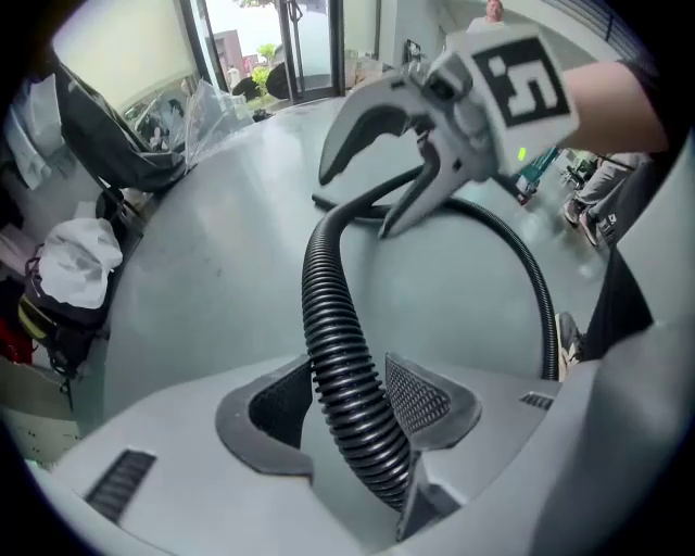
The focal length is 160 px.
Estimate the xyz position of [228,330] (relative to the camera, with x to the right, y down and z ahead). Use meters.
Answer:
(-0.251, 0.115, 0.287)

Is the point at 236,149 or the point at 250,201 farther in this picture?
the point at 236,149

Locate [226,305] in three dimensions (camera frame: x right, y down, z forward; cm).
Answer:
(-27.2, 6.7, 31.1)

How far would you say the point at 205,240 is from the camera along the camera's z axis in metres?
0.398

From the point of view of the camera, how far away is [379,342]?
0.914 feet

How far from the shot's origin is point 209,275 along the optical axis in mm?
345

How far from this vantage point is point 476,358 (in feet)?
0.829

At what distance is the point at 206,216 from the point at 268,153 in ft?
1.442

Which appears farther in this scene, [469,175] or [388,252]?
[388,252]

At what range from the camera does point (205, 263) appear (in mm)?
362

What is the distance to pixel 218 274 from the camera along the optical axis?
0.346 metres

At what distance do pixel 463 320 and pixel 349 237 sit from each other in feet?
1.026

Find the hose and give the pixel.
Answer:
[345, 380]

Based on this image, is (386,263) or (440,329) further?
(386,263)

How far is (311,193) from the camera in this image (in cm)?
46.5

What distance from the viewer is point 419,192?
122 mm

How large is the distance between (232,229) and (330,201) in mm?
296

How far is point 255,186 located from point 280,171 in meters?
0.116
